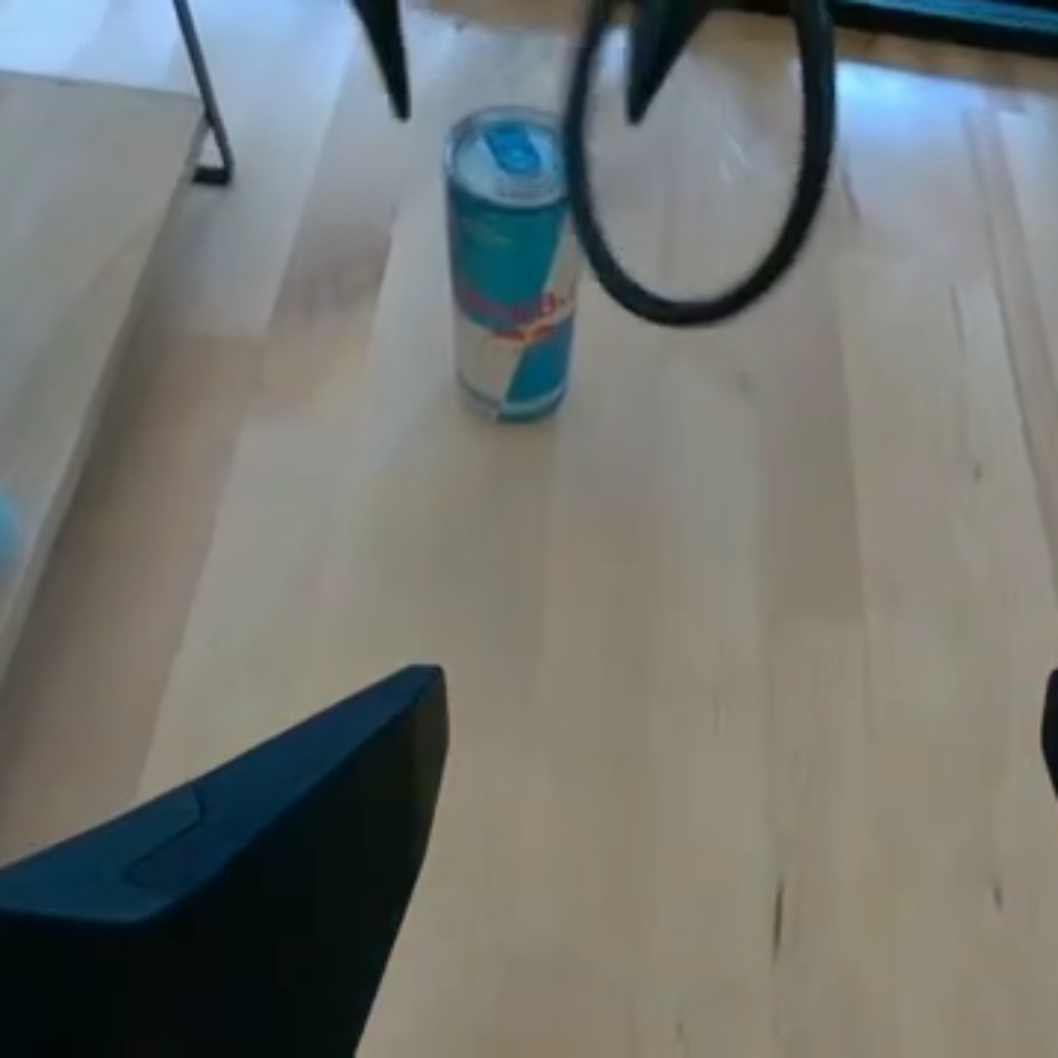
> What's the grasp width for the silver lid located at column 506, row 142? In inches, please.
1.6 in.
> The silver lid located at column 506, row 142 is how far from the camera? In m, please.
0.341 m.
